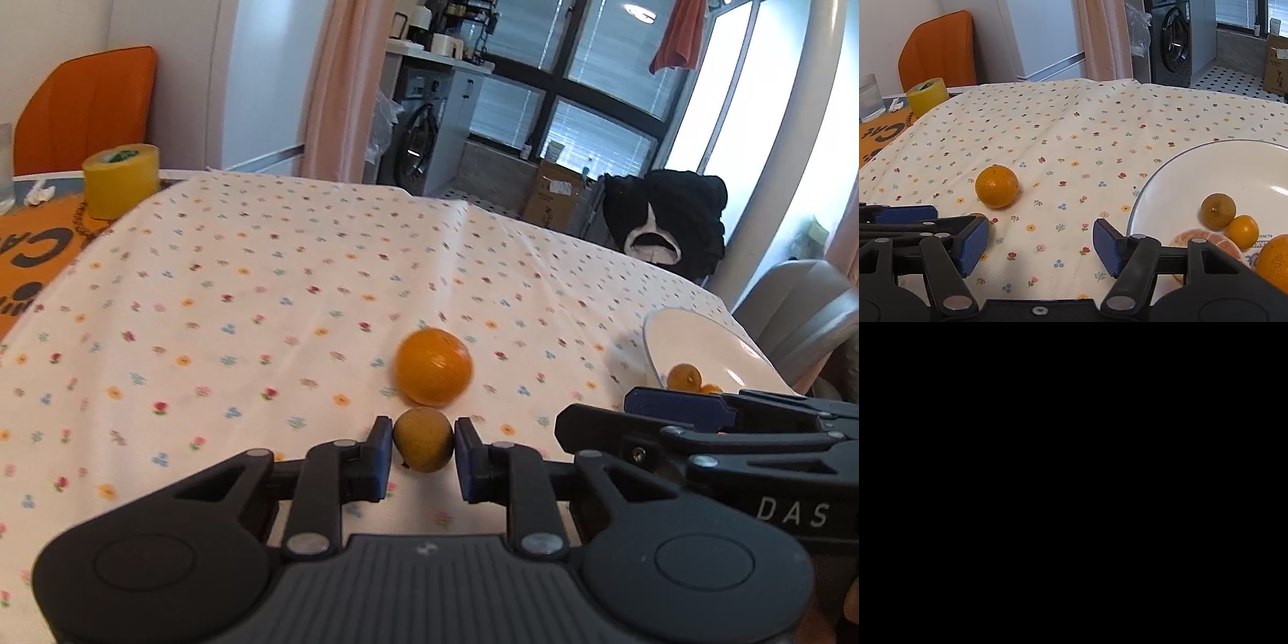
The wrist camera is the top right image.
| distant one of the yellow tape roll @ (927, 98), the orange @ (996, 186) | the yellow tape roll |
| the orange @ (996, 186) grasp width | 4.1 cm |
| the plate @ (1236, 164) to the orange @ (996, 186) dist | 20.7 cm |
